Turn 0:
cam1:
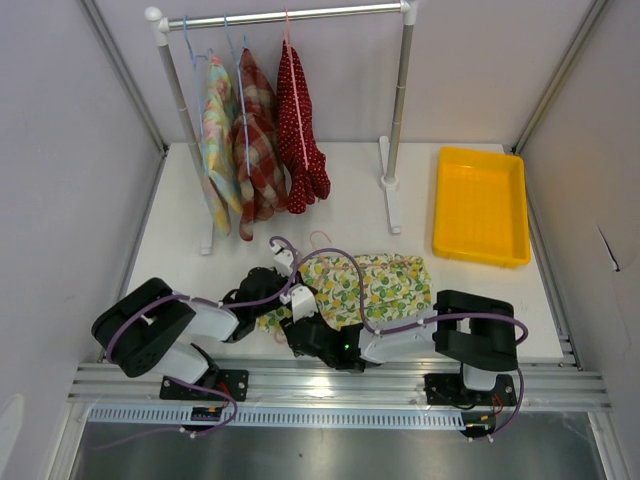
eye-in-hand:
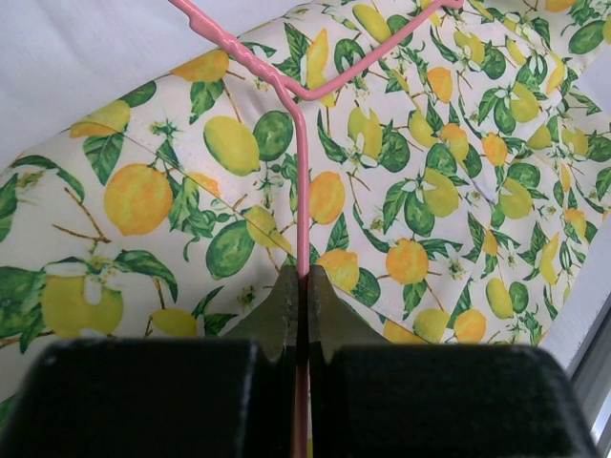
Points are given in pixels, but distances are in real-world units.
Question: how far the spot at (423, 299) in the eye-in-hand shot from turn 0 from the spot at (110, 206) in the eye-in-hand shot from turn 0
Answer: 13.3 centimetres

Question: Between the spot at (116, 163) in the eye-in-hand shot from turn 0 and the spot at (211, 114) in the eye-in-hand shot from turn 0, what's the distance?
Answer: ~3.4 centimetres

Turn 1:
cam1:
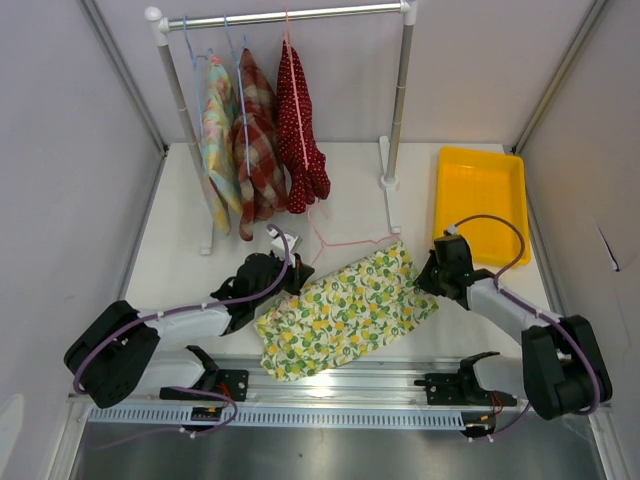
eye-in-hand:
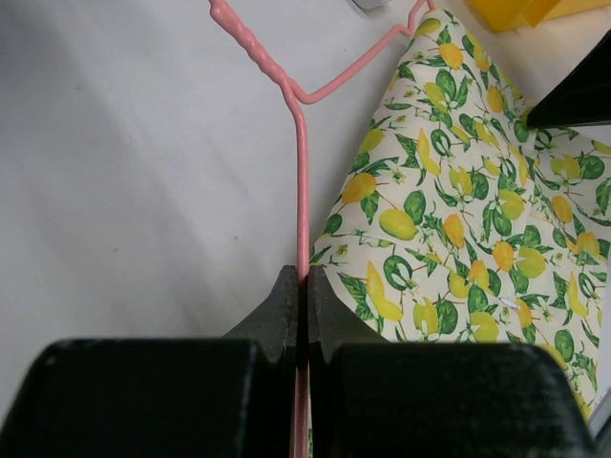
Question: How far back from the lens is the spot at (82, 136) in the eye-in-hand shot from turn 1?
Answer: That's 21.9 centimetres.

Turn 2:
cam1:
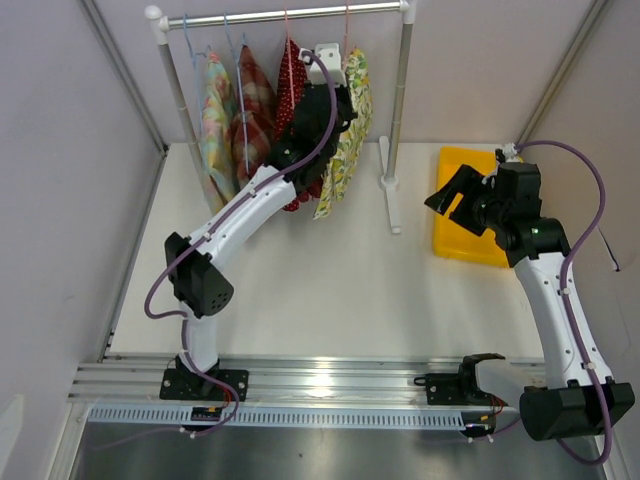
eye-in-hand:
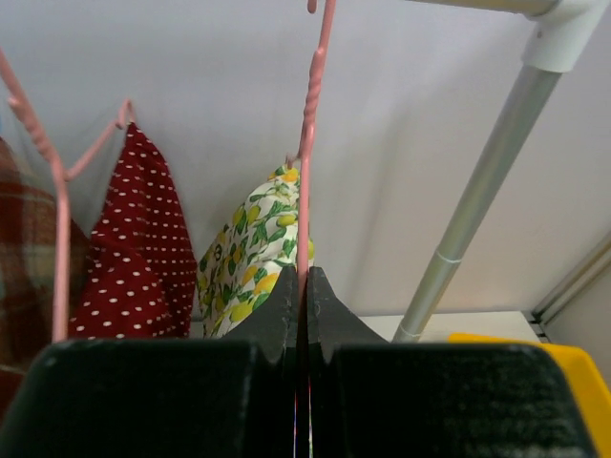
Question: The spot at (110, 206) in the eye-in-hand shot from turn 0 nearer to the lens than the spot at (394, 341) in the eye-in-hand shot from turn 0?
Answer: Yes.

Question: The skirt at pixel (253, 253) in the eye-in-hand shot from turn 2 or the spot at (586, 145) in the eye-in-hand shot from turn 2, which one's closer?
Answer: Looks like the skirt at pixel (253, 253) in the eye-in-hand shot from turn 2.

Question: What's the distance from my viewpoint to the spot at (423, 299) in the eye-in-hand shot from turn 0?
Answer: Approximately 17.0 centimetres.

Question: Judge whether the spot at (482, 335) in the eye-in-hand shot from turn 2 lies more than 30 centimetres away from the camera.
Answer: Yes.

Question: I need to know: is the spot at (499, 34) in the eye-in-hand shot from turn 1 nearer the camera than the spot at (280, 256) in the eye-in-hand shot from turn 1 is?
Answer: No.

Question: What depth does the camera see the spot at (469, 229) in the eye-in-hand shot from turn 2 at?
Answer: Around 25.8 centimetres.

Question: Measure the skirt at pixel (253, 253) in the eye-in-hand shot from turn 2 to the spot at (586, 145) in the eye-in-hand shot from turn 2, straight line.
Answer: They're about 45.5 centimetres apart.

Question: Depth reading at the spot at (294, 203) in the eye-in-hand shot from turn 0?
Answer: Close to 13.6 centimetres.

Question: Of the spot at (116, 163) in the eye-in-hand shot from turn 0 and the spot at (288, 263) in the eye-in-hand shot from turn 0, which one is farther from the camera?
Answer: The spot at (288, 263) in the eye-in-hand shot from turn 0 is the more distant one.

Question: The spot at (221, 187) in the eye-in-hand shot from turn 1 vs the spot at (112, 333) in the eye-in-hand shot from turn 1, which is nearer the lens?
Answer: The spot at (112, 333) in the eye-in-hand shot from turn 1 sits closer.

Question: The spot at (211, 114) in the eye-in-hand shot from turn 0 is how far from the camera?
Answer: I'd say 12.2 centimetres.

